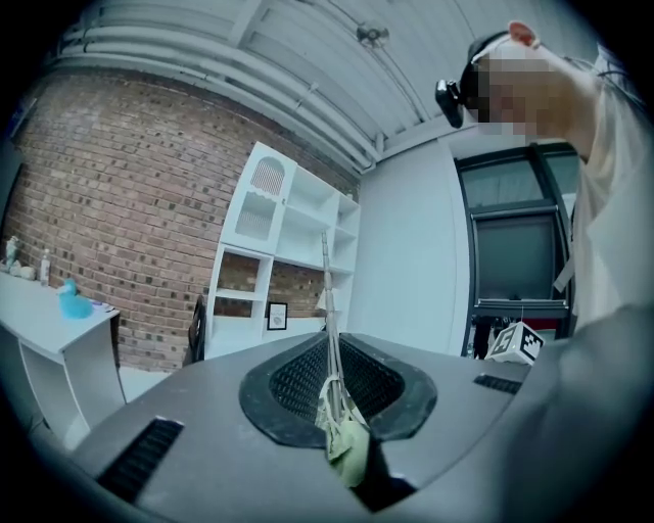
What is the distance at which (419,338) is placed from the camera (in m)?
0.993

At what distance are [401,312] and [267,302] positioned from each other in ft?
3.385

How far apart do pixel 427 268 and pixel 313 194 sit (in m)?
1.098

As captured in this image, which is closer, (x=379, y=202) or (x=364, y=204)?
(x=379, y=202)

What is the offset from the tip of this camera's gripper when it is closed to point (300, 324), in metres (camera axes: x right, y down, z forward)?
(-0.242, 0.480, 1.091)

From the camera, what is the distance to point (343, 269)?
1.198 meters

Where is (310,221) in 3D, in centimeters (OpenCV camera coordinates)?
(-13.8, -27.6, 108.2)

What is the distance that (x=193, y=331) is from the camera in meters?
0.442

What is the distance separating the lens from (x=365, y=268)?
1.480m

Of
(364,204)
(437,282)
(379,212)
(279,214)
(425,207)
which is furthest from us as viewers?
(364,204)

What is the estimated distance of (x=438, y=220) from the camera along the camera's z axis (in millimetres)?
1091

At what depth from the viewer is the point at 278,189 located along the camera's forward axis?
85.7cm

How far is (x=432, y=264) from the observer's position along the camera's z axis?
1.064 metres

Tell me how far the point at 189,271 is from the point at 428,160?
217.3 cm

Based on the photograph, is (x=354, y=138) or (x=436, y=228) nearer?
(x=436, y=228)

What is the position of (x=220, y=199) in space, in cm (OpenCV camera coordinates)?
(-74.5, -41.0, 88.6)

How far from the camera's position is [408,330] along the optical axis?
1.067m

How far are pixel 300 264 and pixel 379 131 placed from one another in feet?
5.832

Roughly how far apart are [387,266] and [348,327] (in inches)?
26.86

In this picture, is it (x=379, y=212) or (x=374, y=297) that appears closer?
(x=374, y=297)

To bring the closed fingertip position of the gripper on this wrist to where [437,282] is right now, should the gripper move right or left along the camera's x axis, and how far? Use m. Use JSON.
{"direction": "right", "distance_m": 0.802}

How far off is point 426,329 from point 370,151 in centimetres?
168.4

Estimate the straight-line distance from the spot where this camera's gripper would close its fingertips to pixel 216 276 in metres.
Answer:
0.761

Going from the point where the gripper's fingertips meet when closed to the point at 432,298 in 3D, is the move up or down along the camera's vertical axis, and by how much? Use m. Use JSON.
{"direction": "down", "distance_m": 0.240}

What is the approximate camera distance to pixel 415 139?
1242 mm

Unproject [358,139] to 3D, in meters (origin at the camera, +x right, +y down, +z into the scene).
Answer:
(0.270, -1.136, 1.227)

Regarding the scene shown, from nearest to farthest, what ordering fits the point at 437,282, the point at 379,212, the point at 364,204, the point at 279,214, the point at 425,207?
the point at 279,214 < the point at 437,282 < the point at 425,207 < the point at 379,212 < the point at 364,204
